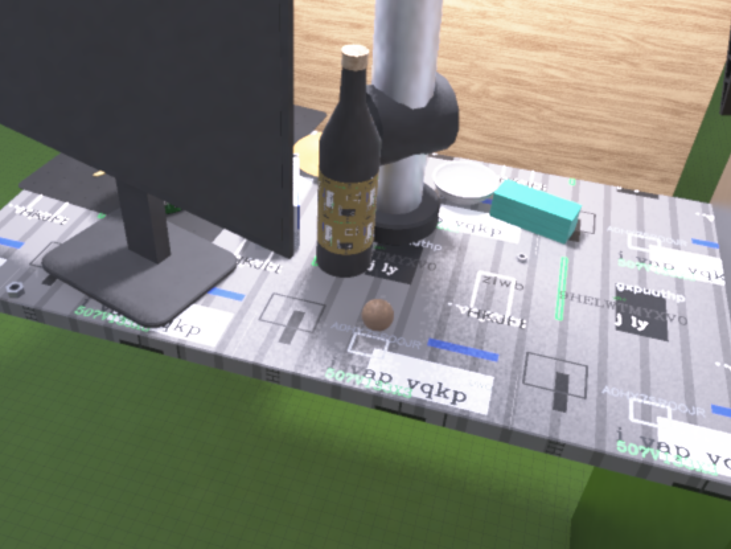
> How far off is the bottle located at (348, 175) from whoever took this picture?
88.1 centimetres.
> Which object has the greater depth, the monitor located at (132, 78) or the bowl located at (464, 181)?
The bowl.
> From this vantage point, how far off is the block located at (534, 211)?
106.6 centimetres.
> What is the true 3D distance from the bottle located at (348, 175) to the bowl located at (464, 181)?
33.9 centimetres.
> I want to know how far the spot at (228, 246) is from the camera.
102.0 centimetres.
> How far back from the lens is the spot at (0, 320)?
213.8 centimetres.
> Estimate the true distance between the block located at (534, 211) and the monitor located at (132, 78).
58.0 centimetres.
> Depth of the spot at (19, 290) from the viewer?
91.2 centimetres.
